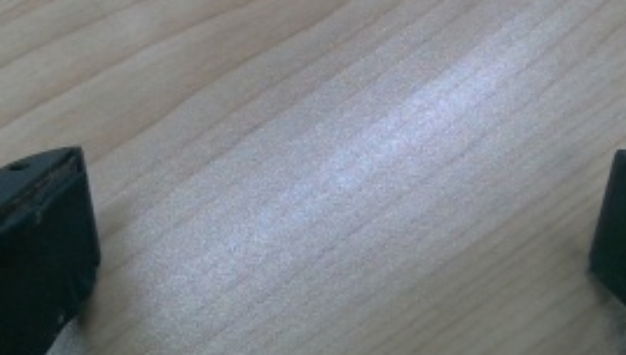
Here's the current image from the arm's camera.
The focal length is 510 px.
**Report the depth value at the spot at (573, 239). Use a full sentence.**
The z-distance from the camera to the spot at (573, 239) is 10.0 centimeters.

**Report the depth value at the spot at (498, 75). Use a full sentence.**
The z-distance from the camera to the spot at (498, 75) is 11.4 centimeters.

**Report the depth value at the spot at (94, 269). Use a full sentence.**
The z-distance from the camera to the spot at (94, 269) is 9.4 centimeters.

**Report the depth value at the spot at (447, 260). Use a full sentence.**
The z-distance from the camera to the spot at (447, 260) is 9.8 centimeters.

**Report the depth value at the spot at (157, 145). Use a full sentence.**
The z-distance from the camera to the spot at (157, 145) is 10.6 centimeters.

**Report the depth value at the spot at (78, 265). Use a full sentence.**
The z-distance from the camera to the spot at (78, 265) is 8.0 centimeters.

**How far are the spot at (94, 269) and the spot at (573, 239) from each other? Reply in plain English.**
Straight-line distance, the spot at (94, 269) to the spot at (573, 239): 9.2 centimeters.

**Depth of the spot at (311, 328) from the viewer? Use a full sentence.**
Relative to the camera, the spot at (311, 328) sits at a depth of 9.2 centimeters.

